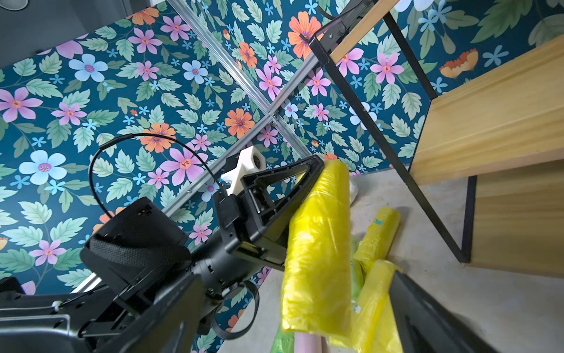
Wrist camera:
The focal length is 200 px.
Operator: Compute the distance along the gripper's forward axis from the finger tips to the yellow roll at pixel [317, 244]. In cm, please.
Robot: 3.3 cm.
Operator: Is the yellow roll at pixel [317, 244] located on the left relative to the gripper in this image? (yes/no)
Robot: No.
